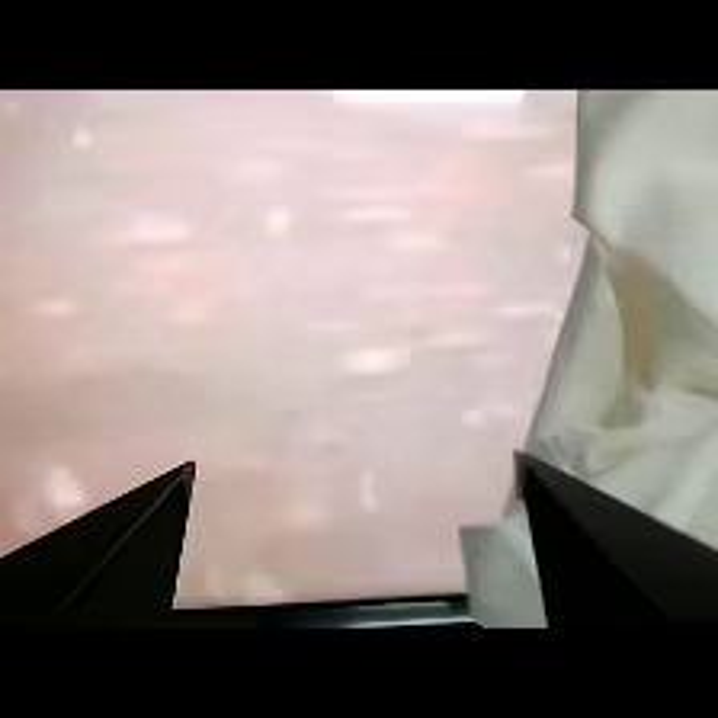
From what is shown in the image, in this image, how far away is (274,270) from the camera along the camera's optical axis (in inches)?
16.52

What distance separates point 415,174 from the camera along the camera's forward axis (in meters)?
0.422

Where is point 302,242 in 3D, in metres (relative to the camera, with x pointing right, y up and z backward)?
(-0.017, 0.070, -0.420)

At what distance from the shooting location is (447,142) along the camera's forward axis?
0.422 metres

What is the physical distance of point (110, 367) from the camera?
0.418 meters

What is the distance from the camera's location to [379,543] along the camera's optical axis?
0.435 meters

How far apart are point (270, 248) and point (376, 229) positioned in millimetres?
59

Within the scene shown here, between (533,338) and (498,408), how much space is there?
1.74 inches

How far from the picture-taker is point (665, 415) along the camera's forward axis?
0.427 m

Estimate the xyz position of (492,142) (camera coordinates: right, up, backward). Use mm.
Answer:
(87, 126, -425)

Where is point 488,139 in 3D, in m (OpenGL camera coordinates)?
(0.085, 0.128, -0.424)

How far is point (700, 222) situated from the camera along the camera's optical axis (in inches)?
16.18

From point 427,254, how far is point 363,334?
56 mm

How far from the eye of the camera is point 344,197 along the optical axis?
420mm

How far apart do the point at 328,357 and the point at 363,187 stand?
9.5cm

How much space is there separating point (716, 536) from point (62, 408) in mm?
368

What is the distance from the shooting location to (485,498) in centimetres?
43.5

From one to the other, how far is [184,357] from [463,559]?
0.192 m
